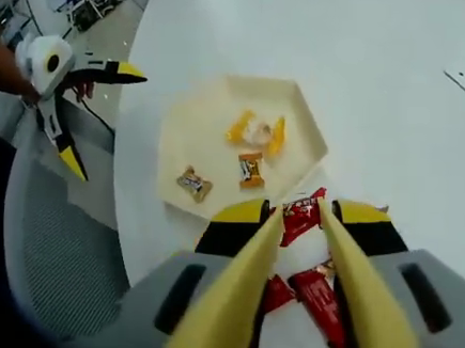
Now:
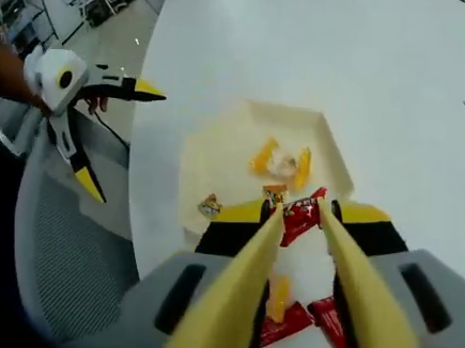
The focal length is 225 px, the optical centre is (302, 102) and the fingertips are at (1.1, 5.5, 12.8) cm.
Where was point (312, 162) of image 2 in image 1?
[286, 129]
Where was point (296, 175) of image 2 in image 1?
[271, 142]
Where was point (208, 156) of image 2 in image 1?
[188, 131]
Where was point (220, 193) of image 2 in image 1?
[198, 165]
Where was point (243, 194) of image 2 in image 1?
[220, 165]
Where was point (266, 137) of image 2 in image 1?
[243, 109]
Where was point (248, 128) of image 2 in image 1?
[225, 103]
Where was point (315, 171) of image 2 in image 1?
[290, 138]
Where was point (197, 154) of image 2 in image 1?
[176, 130]
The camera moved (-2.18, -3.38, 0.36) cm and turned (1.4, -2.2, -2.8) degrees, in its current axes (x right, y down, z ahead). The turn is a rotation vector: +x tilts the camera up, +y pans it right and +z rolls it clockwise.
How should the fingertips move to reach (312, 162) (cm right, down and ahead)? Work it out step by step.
In image 1: (286, 129)
Lens distortion: small
With the camera's turn undone = (286, 129) rotated by (-1.4, 2.2, 2.8) degrees = (293, 134)
Disparity in y = 134 − 162 = -28 px
Pixels from centre = 134 − 102 = 32 px
Depth = (focal length × move down − pixels from centre × move ahead) / disparity = (225 × (-3.38) − 32 × 0.36) / (-28) = (-760.5 − 11.52) / (-28) = -772.02 / (-28) = 27.6 cm
Right of the camera ≈ 1.3 cm
Down from the camera ≈ 7.7 cm
From the fingertips = (right, down, depth) − fingertips = (1.3, 7.7, 27.6) − (1.1, 5.5, 12.8) = (0.2, 2.2, 14.8) cm
Would the fingertips close on that exact spot? no
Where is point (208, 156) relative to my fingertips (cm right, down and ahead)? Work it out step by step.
In image 1: (188, 131)
Lens distortion: too large to triangulate
Estimated depth ≈ 28.8 cm
Right of the camera ≈ -13.0 cm
Down from the camera ≈ 7.6 cm
From the fingertips = (right, down, depth) − fingertips = (-13.0, 7.6, 28.8) − (1.1, 5.5, 12.8) = (-14.1, 2.1, 16.0) cm
Would the fingertips close on that exact spot? no
